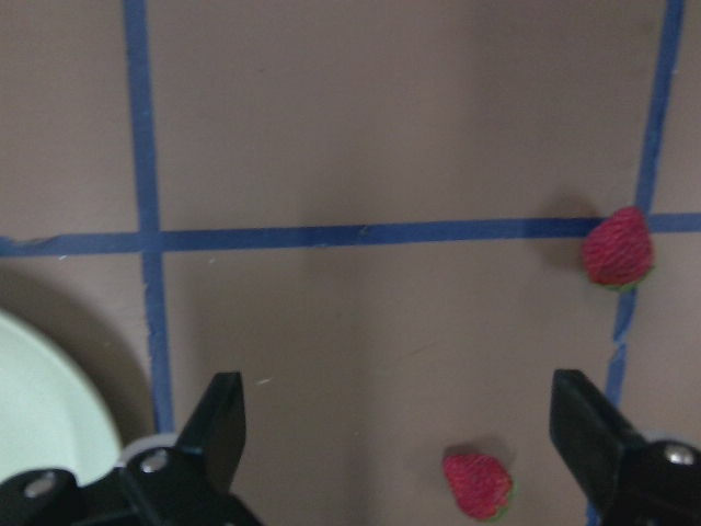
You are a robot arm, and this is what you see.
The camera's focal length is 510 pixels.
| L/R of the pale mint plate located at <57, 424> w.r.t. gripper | left |
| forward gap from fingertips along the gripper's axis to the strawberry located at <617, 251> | 8.0 cm |
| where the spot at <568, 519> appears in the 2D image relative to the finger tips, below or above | below |
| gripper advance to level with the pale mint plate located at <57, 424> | 7.4 cm |
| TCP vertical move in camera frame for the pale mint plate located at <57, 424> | down |
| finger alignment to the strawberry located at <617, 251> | 10.2 cm to the right; 2.8 cm up |
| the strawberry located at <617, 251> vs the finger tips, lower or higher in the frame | higher |
